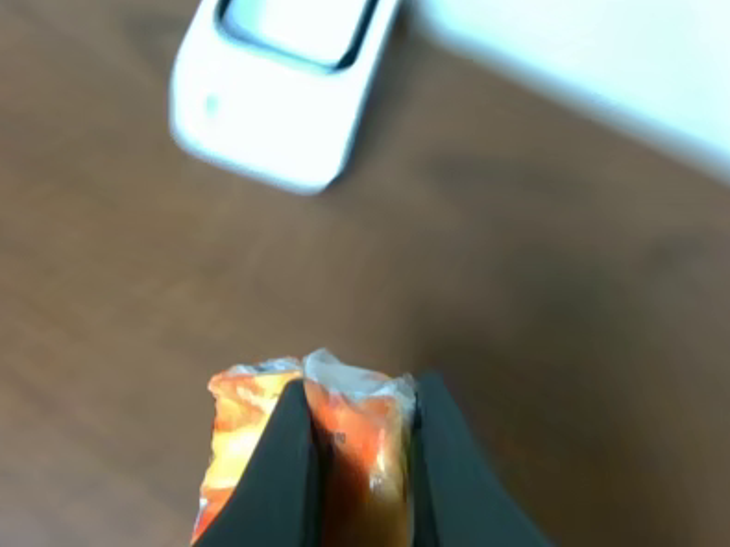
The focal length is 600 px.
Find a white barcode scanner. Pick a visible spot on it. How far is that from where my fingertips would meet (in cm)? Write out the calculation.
Where the fingertips would meet: pixel (348, 431), depth ≈ 9.5 cm
White barcode scanner: pixel (287, 36), depth ≈ 28.4 cm
Ahead = object depth - fingertip depth = 28.4 - 9.5 = 18.9 cm
Right of the fingertips ≈ -2.9 cm
Down from the fingertips ≈ -11.8 cm
Distance = √(ahead² + right² + down²) = √(18.9² + (-2.9)² + (-11.8)²) = 22.5 cm
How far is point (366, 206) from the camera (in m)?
0.331
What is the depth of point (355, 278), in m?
0.307
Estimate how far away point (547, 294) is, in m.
0.323
